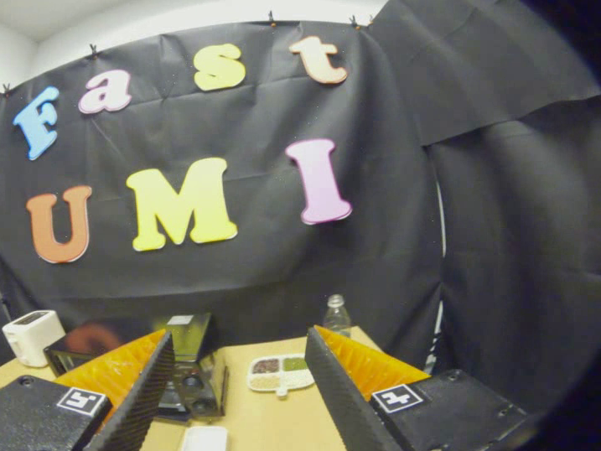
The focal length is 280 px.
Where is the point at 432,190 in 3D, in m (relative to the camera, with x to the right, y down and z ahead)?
(0.494, -0.139, 0.904)

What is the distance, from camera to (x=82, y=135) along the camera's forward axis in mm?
705

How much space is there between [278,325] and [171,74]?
1098mm

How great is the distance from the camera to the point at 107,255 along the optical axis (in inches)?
28.72

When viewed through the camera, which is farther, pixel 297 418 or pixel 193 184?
pixel 193 184

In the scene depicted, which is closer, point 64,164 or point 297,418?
point 297,418

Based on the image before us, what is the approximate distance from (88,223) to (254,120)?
703 millimetres

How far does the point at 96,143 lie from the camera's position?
28.64 inches

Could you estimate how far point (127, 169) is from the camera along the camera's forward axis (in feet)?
2.500

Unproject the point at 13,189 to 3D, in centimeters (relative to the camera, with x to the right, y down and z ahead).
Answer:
(-105.7, -16.5, 57.3)

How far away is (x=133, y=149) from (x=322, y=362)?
94.1cm

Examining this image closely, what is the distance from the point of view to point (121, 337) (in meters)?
0.441

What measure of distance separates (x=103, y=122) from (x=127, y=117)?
0.347 feet

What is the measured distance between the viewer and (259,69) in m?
0.826

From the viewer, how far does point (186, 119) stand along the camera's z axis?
79.1 cm

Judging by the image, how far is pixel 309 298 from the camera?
87.0 cm
